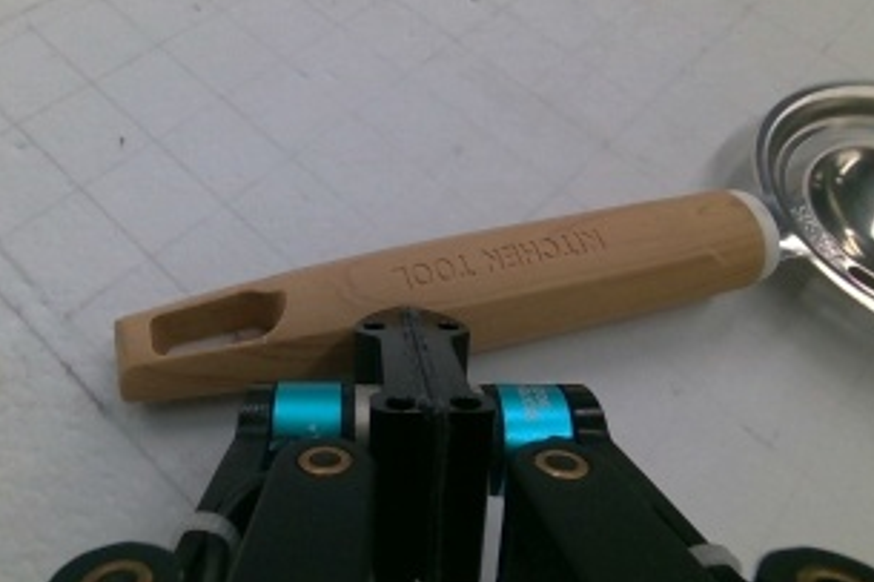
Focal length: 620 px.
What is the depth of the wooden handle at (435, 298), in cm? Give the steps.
Physical size ~ 13.3 cm
Endpoints: (118, 359), (774, 235)
Size in the image = sqrt((774 - 118)**2 + (359 - 235)**2) = 668 px
Depth = focal length * physical size / size in the image = 620 * 13.3 / 668 = 12.3 cm
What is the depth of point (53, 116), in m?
0.140
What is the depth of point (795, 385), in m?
0.128
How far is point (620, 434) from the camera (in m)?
0.120
